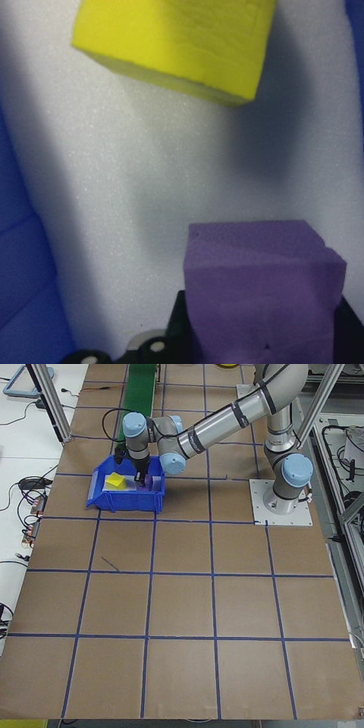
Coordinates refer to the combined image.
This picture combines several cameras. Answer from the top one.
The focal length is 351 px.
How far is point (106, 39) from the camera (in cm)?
10.6
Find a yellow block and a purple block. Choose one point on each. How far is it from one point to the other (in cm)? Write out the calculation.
Yellow block: at (174, 42), depth ≈ 10.8 cm
Purple block: at (262, 292), depth ≈ 12.7 cm
Gap in the image plane ≈ 8.8 cm
Depth gap = 12.7 - 10.8 = 1.9 cm
Total distance = sqrt(gap in the image plane^2 + depth gap^2) = sqrt(8.8^2 + 1.9^2) = 9.0 cm
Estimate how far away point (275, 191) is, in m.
0.18
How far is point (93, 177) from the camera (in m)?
0.17
